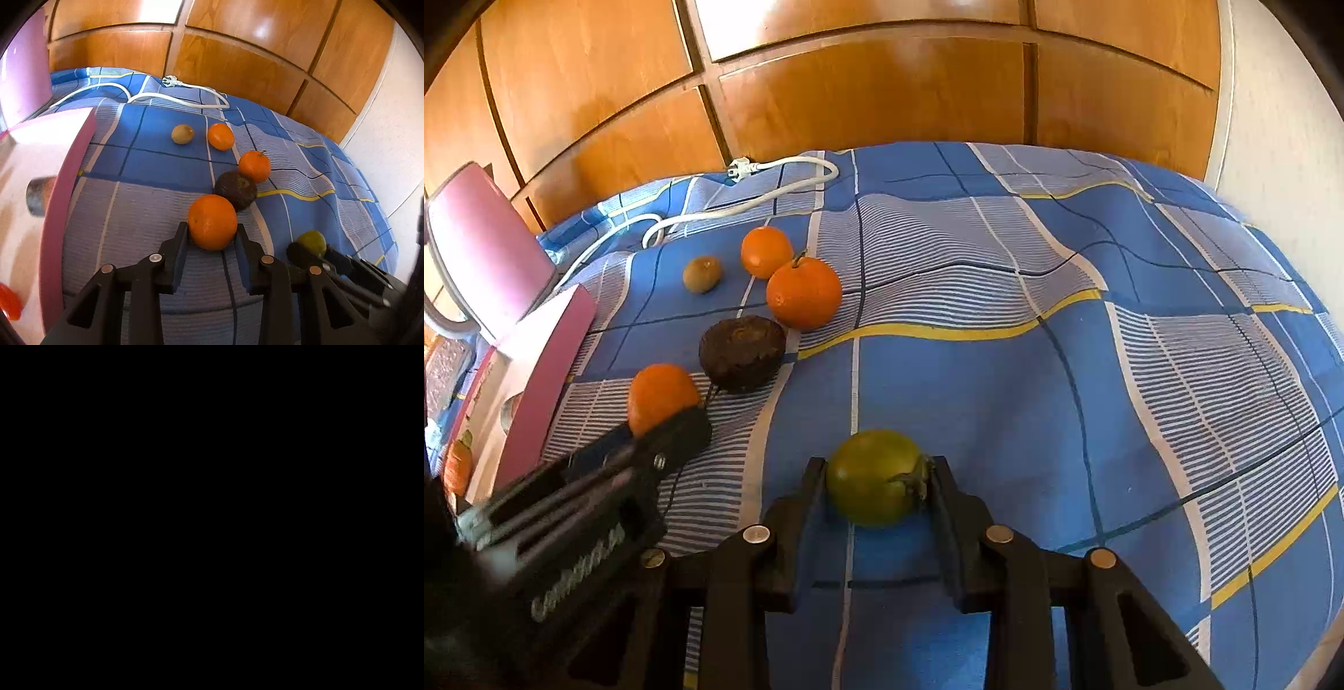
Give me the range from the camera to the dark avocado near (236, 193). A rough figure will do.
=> 6 inches
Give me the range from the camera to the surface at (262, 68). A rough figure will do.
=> 13 inches
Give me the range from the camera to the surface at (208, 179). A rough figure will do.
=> 7 inches
